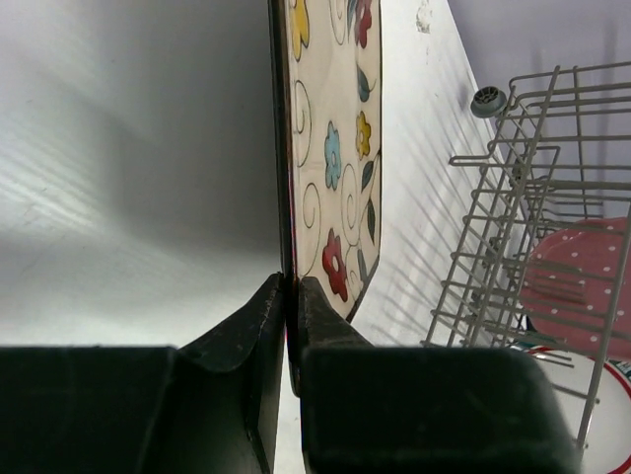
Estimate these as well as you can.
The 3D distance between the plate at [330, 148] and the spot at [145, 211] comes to 92 mm.
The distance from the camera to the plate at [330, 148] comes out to 153 mm.
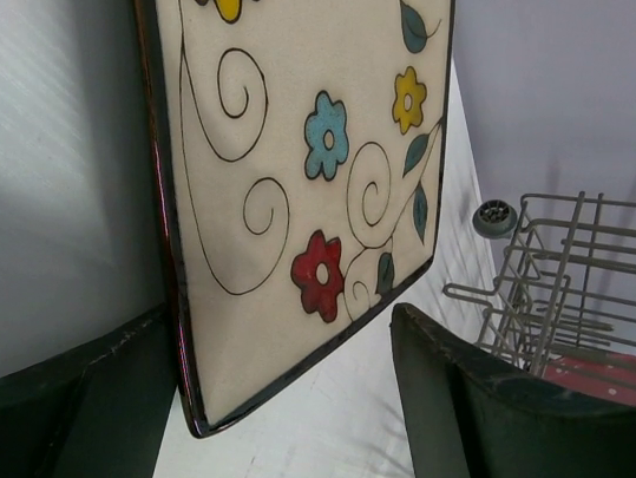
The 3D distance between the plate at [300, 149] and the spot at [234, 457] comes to 127 mm.
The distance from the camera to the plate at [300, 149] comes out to 170 mm.
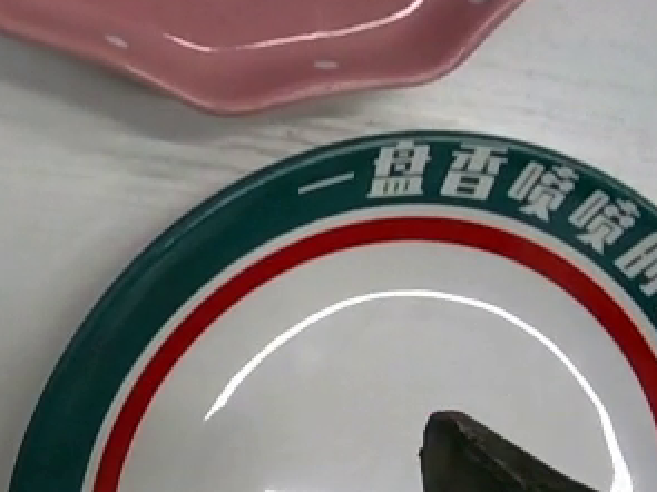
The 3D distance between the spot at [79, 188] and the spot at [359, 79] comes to 69 mm.
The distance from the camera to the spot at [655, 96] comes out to 251 mm.
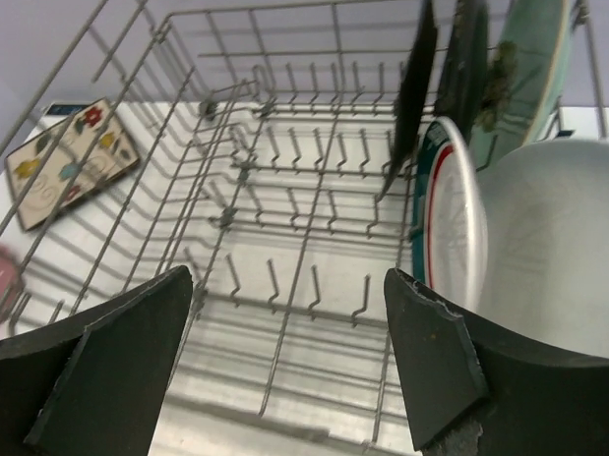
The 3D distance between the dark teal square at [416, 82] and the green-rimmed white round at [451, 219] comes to 117 mm.
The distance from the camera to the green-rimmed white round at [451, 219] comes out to 327 mm.
